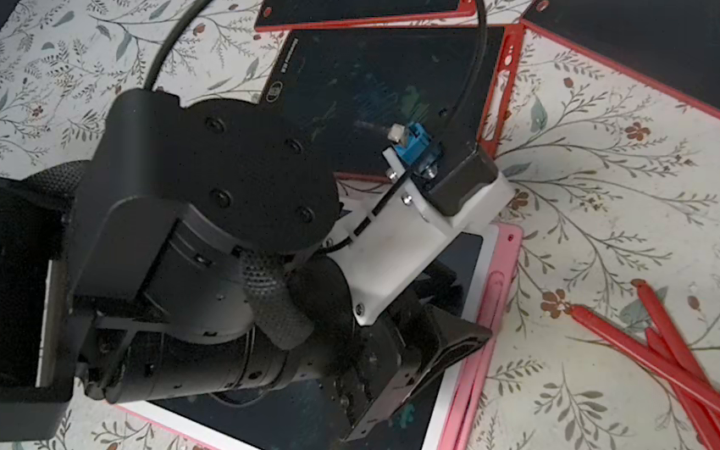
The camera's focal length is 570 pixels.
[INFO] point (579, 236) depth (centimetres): 35.2
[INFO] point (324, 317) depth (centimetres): 25.5
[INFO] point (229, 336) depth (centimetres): 21.2
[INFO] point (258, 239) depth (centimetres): 17.4
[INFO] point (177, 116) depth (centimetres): 18.2
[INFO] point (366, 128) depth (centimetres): 45.8
